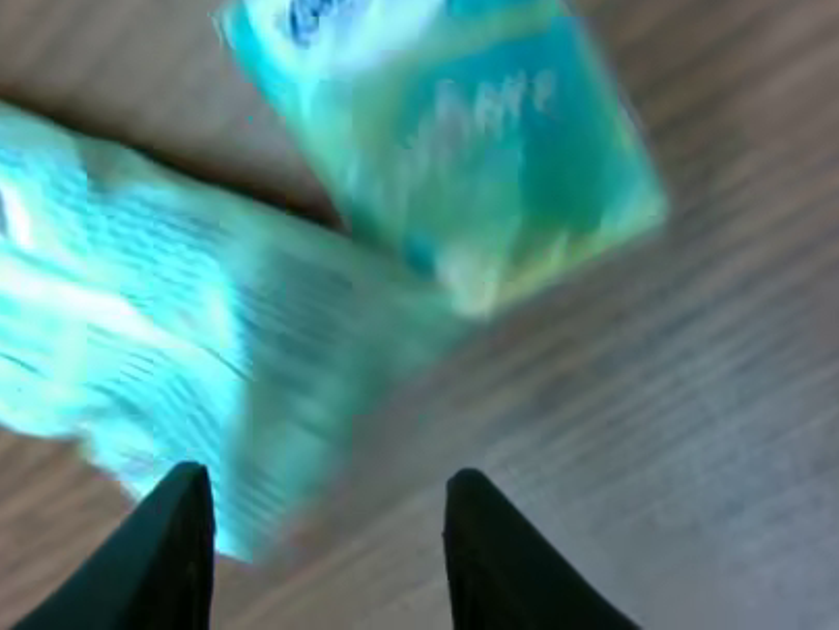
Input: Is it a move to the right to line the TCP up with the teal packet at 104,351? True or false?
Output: false
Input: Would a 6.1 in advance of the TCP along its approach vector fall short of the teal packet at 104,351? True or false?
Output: false
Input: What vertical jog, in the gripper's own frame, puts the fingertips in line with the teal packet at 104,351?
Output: down by 0.8 in
